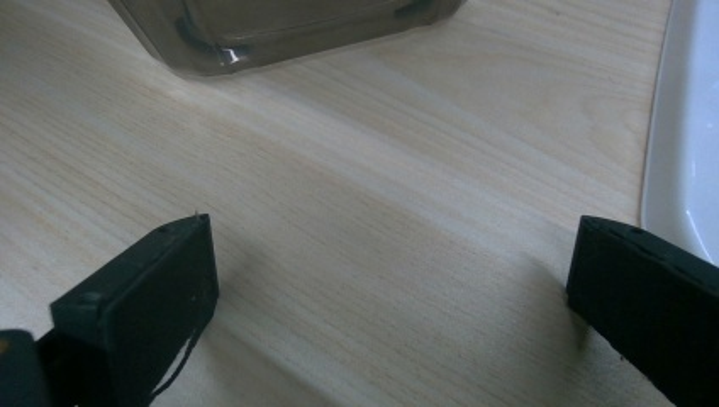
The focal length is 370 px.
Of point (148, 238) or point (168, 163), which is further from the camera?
point (168, 163)

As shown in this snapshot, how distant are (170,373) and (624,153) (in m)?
0.145

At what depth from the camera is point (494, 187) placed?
0.367ft

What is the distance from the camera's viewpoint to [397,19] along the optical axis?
0.145 m

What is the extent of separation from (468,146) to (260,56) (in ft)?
0.268

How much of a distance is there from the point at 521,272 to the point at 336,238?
5.1 centimetres

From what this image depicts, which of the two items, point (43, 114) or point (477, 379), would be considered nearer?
point (477, 379)

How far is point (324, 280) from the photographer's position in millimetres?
99

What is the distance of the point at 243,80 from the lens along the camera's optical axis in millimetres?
132

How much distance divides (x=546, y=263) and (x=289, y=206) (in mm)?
74

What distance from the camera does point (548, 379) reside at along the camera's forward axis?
88mm

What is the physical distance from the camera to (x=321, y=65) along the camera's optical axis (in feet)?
0.443

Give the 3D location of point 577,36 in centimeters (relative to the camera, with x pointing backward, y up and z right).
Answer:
(-14.2, 6.5, 8.5)

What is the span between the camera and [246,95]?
5.06 inches

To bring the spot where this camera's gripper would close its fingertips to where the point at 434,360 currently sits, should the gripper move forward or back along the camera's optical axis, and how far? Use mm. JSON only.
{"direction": "back", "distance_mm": 23}

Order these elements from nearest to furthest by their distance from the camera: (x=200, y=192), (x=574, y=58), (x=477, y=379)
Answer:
1. (x=477, y=379)
2. (x=200, y=192)
3. (x=574, y=58)

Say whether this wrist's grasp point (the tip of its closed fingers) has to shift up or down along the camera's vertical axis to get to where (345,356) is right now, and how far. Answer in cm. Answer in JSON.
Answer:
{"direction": "down", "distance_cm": 3.1}

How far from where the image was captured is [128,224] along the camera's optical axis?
0.106m

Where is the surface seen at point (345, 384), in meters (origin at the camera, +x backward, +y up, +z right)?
(-0.087, -0.043, -0.003)

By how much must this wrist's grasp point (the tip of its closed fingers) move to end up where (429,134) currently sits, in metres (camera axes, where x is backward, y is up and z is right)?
(-0.008, 0.029, 0.014)

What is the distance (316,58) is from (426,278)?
9.0 cm

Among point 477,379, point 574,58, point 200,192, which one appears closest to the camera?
point 477,379

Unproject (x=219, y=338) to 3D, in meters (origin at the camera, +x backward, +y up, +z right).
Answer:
(-0.092, -0.034, -0.035)

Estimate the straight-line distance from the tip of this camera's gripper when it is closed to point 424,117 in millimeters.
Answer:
39

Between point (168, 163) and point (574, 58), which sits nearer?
point (168, 163)

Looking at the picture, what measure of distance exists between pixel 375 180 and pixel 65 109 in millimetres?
110

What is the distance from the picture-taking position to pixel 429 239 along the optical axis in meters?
0.104
